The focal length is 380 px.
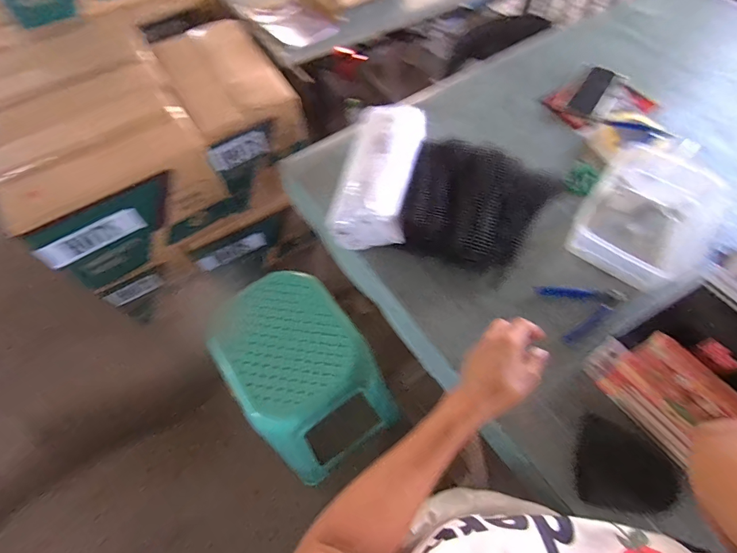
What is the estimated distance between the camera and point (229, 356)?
2.637 feet

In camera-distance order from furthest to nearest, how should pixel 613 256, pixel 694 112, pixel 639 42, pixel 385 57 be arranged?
pixel 385 57 > pixel 639 42 > pixel 694 112 > pixel 613 256

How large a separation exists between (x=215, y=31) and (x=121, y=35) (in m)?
0.340

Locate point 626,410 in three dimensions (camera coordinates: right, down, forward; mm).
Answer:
(331, 172, 493)

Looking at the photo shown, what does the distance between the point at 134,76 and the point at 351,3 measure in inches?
27.07

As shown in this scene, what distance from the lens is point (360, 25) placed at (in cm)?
129.4

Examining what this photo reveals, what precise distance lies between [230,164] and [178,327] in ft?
2.261

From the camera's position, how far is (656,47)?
3.028ft

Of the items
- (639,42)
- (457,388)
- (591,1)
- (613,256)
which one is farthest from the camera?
(591,1)

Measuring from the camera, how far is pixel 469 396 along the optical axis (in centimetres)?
36.6

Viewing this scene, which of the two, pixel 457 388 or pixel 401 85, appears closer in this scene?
pixel 457 388

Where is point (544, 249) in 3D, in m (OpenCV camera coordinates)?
(0.280, -0.043, 0.610)

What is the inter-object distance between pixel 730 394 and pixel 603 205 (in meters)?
0.358

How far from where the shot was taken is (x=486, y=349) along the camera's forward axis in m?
0.390

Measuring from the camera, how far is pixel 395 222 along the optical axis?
0.550 m

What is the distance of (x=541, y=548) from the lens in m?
0.253

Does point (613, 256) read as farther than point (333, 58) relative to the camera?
No

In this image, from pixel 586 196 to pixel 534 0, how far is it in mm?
2231

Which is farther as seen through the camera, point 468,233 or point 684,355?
point 468,233

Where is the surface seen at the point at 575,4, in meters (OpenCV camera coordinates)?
(1.163, -1.529, 2.161)

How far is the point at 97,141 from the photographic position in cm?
96.9

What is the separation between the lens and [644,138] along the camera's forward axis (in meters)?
0.694

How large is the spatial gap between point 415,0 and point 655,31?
69.0 centimetres
